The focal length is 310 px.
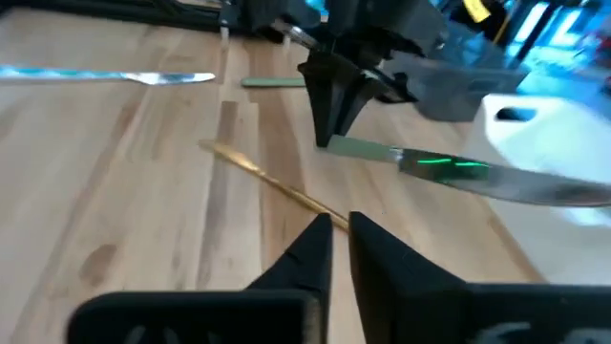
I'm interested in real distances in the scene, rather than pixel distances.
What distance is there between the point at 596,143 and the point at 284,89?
0.37 meters

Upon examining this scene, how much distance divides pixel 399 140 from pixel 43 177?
35.8 centimetres

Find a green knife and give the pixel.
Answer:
(458, 171)

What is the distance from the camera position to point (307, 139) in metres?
0.35

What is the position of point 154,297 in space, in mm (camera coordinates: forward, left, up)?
(34, 18, -14)

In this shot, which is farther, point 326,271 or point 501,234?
point 501,234

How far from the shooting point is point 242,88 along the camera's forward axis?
0.41m

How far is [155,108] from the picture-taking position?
1.131ft

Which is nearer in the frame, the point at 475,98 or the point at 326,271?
the point at 326,271

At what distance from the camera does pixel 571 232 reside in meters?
0.23

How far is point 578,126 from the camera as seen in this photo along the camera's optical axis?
0.35m

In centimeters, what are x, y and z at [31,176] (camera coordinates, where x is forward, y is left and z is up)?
(24.9, 22.9, -0.3)

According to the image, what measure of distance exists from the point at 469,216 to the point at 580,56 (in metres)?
4.74

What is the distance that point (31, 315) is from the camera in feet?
0.59

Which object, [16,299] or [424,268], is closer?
[424,268]

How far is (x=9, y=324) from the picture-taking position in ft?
0.57

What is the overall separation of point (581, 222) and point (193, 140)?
341mm

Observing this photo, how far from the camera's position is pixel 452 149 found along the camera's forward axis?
0.39m
